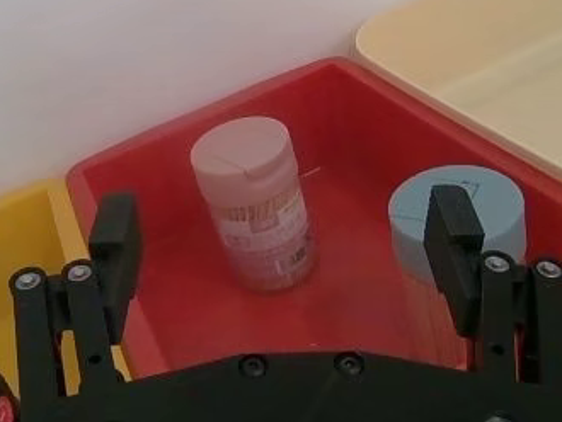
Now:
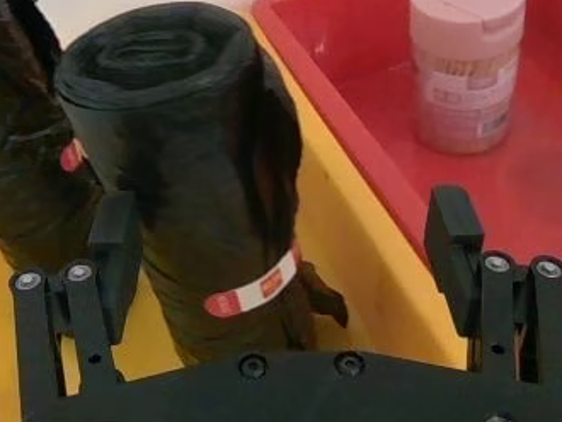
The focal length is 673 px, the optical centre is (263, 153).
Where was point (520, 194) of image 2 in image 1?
[318, 326]
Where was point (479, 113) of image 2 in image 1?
[271, 252]
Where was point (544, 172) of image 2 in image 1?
[343, 301]
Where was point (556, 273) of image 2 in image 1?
on the gripper
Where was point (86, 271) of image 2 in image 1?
on the gripper
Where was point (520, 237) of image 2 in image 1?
hidden
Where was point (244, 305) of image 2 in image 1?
out of view
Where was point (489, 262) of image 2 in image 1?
on the gripper
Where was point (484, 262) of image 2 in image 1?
on the gripper
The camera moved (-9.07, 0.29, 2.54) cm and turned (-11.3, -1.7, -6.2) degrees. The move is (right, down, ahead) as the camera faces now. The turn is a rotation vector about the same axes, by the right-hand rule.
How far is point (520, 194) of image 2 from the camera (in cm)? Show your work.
Match in image 1: (318, 326)
Lens distortion: small
With the camera's turn undone = (318, 326) rotated by (11.3, 1.7, 6.2) degrees = (325, 196)
Disparity in x = 325 − 520 = -195 px
Pixels from centre = 325 − 263 = 62 px
Depth = (focal length × move right − pixels from centre × move ahead) ÷ disparity = (673 × (-9.07) − 62 × 2.54) ÷ (-195) = (-6104.11 − 157.48) ÷ (-195) = -6261.59 ÷ (-195) = 32.1 cm
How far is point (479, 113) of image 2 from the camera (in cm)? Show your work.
Match in image 1: (271, 252)
Lens distortion: small
With the camera's turn undone = (271, 252) rotated by (11.3, 1.7, 6.2) degrees = (287, 120)
Disparity in x = 287 − 479 = -192 px
Pixels from centre = 287 − 263 = 24 px
Depth = (focal length × move right − pixels from centre × move ahead) ÷ disparity = (673 × (-9.07) − 24 × 2.54) ÷ (-192) = (-6104.11 − 60.96) ÷ (-192) = -6165.07 ÷ (-192) = 32.1 cm
